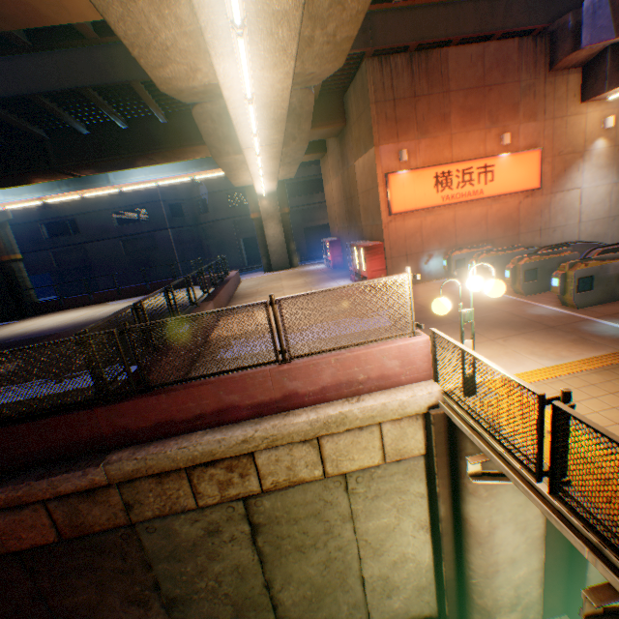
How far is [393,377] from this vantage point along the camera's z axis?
5.83 meters

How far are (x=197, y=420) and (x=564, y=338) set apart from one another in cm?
774

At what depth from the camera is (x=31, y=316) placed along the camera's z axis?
82.1 feet

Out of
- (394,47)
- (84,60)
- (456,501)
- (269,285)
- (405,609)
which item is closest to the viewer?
(456,501)

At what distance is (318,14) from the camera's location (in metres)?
5.50

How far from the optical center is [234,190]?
34.8m

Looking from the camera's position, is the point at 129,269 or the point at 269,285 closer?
the point at 269,285

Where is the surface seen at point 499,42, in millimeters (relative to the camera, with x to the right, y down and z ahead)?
(7340, -10328, 11953)

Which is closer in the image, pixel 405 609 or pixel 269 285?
pixel 405 609

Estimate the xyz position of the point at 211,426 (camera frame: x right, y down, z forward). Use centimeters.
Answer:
(-178, 211, 561)

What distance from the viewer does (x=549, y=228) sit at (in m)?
14.1

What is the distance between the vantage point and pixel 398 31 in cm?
1152

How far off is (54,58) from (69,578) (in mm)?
14905

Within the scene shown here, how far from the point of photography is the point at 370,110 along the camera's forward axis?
12.0 meters

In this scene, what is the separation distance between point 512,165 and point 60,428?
1692 cm

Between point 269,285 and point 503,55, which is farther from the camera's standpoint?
point 269,285

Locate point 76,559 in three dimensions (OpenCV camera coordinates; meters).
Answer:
(-4.31, 4.64, 5.74)

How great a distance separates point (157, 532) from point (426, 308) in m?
9.15

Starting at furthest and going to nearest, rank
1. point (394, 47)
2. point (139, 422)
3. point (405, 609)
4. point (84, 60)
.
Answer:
point (394, 47)
point (84, 60)
point (405, 609)
point (139, 422)

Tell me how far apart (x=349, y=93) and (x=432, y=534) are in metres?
16.3

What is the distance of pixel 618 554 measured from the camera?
2.77 meters

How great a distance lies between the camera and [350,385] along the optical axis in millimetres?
5758

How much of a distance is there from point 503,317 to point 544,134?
9.98m
